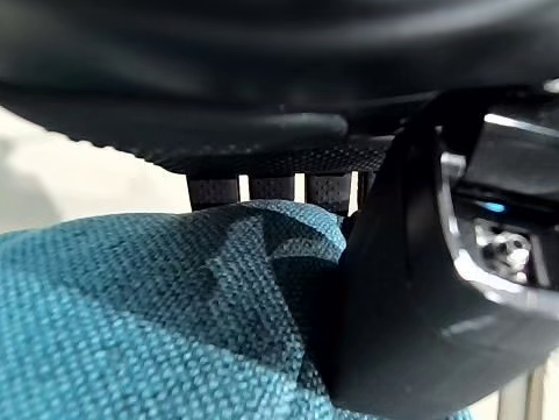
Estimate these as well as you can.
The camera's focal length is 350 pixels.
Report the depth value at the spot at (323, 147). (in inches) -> 3.1 inches
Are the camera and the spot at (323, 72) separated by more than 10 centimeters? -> nope
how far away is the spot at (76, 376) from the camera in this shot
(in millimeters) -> 68 millimeters
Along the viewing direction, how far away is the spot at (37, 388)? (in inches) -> 2.6 inches
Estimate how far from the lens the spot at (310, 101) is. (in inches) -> 2.4 inches
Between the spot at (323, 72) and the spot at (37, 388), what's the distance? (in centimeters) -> 7.5 centimeters
